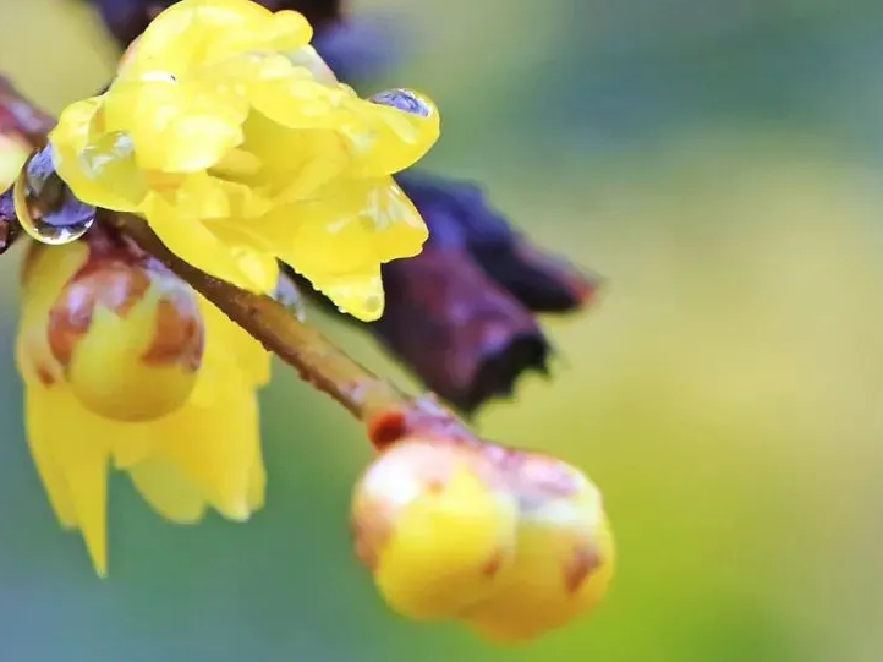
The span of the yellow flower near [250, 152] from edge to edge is 18 mm.
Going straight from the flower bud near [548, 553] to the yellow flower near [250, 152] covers 26 mm.
